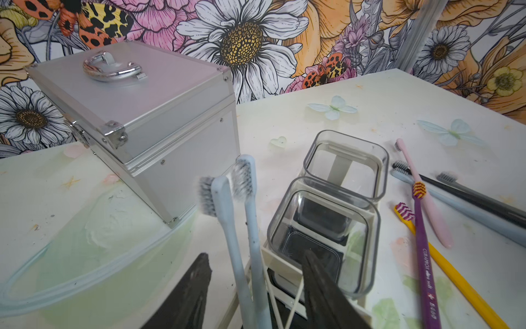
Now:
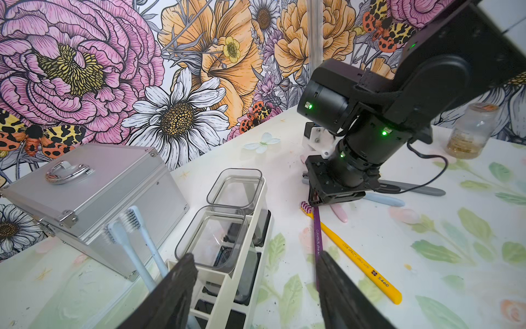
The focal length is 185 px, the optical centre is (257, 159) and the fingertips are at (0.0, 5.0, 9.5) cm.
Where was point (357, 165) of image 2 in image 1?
out of view
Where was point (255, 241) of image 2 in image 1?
[337, 236]
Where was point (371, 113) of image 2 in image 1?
out of view
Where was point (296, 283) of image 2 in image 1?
[390, 311]
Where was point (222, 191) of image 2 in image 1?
[313, 158]
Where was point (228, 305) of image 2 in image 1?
out of view
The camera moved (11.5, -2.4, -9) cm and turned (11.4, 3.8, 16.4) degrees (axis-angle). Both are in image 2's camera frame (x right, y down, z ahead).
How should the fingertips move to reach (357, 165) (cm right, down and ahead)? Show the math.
Match in image 1: out of view, so can't triangulate
Depth by eye: about 23.7 cm
Right of the camera = (x - centre x) * depth / focal length = (357 - 257) * 23.7 / 185 = 12.8 cm
Down from the camera = (y - centre y) * depth / focal length = (165 - 159) * 23.7 / 185 = 0.8 cm
From the fingertips = (right, down, depth) - fingertips = (12.8, 0.8, 23.7) - (0.0, 5.0, 9.5) = (12.8, -4.2, 14.2) cm
Between the fingers? no
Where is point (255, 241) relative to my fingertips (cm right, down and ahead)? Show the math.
Match in image 1: (337, 236)
Lens distortion: small
Without the rotation = (337, 236) rotated by (-11.4, -3.8, -16.4) degrees = (355, 253)
Shift in x = 355 - 255 = 100 px
Pixels from centre = 355 - 257 = 98 px
Depth = (focal length * move right - pixels from centre * move ahead) / shift = (185 * 11.5 - 98 * (-9)) / 100 = (2127.5 - (-882)) / 100 = 3009.5 / 100 = 30.1 cm
Right of the camera: about -0.4 cm
Down from the camera: about 12.5 cm
From the fingertips = (right, down, depth) - fingertips = (-0.4, 12.5, 30.1) - (0.0, 5.0, 9.5) = (-0.4, 7.5, 20.6) cm
Between the fingers? no
